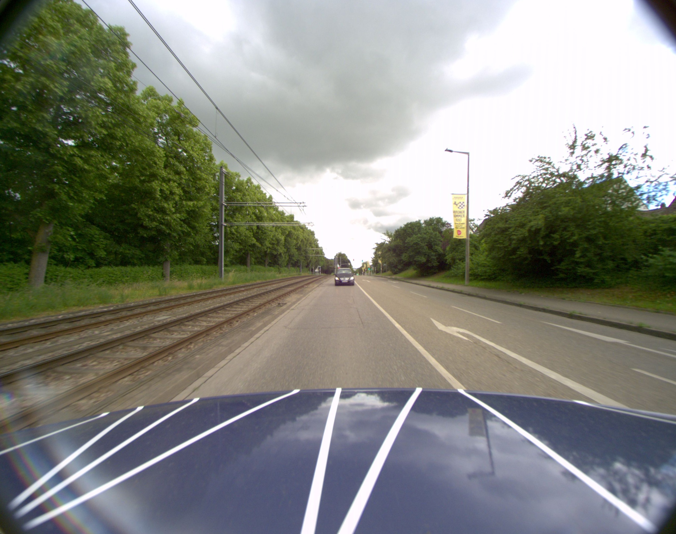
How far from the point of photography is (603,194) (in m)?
9.59

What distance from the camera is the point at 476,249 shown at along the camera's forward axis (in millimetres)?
23356

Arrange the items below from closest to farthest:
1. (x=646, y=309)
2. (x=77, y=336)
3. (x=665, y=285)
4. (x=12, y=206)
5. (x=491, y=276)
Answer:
(x=77, y=336), (x=646, y=309), (x=665, y=285), (x=12, y=206), (x=491, y=276)

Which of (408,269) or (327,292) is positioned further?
(408,269)

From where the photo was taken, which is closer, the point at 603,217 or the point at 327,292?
the point at 603,217

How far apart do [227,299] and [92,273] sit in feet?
25.5

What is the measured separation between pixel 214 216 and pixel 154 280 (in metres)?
9.73

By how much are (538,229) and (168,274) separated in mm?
23935

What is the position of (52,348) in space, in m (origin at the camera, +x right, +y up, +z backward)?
(-6.53, -1.79, -5.41)

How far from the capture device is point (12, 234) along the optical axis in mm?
12737

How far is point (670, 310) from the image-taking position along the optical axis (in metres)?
7.56

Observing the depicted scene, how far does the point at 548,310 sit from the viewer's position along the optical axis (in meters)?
8.80

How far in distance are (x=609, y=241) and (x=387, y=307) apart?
10.8m

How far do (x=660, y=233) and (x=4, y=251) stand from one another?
29.5 meters

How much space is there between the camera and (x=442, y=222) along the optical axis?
3184 centimetres

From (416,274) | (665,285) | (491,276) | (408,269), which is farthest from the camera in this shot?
(408,269)

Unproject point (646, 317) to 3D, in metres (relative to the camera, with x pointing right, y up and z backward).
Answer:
(9.70, -1.50, -7.49)

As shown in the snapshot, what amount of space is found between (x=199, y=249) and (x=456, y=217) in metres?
24.4

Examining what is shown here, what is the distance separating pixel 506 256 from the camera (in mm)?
13393

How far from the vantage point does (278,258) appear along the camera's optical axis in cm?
4740

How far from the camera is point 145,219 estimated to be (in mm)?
15128

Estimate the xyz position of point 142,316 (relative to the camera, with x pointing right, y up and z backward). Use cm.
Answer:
(-685, -164, -827)

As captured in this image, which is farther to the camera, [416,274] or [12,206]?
[416,274]
